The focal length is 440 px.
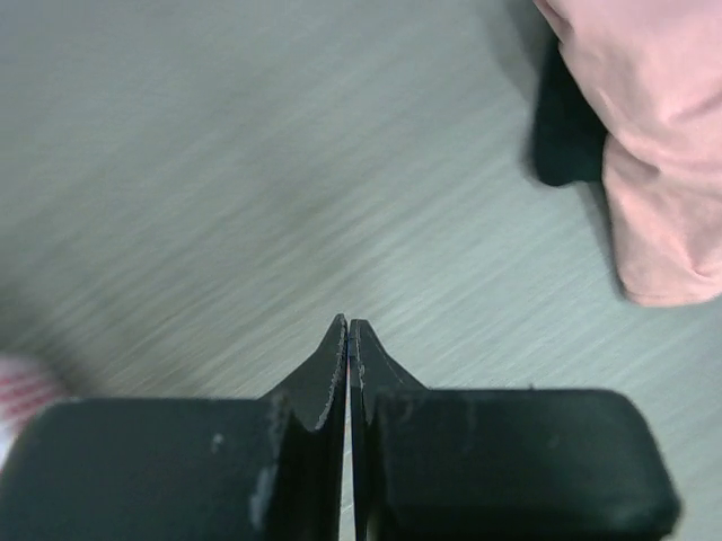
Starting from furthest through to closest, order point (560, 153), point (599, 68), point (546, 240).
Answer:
1. point (546, 240)
2. point (560, 153)
3. point (599, 68)

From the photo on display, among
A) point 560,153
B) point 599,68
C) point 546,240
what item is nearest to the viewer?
point 599,68

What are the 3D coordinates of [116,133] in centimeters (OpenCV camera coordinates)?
(-18.1, -10.3, 32.4)

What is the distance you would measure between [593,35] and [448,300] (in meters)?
0.189

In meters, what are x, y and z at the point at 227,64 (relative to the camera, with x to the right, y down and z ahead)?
(-0.098, -0.151, 0.319)

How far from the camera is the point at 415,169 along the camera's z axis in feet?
1.056

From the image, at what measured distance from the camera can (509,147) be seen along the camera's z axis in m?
0.320

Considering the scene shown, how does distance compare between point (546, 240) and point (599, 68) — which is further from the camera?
point (546, 240)

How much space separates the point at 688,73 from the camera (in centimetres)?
25.5

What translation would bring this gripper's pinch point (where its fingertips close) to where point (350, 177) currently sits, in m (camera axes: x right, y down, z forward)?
(-0.005, -0.088, 0.174)

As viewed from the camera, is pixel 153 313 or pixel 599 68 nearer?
pixel 599 68

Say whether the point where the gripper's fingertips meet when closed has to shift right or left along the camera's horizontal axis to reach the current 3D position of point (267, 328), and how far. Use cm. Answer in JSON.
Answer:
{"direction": "left", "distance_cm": 6.7}

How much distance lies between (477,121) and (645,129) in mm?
106

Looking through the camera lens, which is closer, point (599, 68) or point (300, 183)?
point (599, 68)

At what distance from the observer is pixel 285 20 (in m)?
0.316

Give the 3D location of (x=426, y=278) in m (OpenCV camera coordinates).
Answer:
(0.048, 0.004, 0.328)

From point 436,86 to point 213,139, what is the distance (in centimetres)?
16.6

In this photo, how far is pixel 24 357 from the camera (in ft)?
1.104

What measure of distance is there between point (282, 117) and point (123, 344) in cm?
20.9

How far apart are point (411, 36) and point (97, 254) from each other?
28.1cm

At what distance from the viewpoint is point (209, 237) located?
32.8cm

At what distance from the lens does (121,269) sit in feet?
1.085

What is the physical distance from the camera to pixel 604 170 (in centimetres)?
29.8

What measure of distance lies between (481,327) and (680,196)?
0.152 m

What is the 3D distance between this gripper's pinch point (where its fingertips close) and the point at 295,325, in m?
0.190

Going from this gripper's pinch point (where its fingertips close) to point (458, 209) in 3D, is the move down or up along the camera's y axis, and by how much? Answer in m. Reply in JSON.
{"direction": "up", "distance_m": 0.065}

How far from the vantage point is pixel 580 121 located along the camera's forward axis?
30.1 centimetres
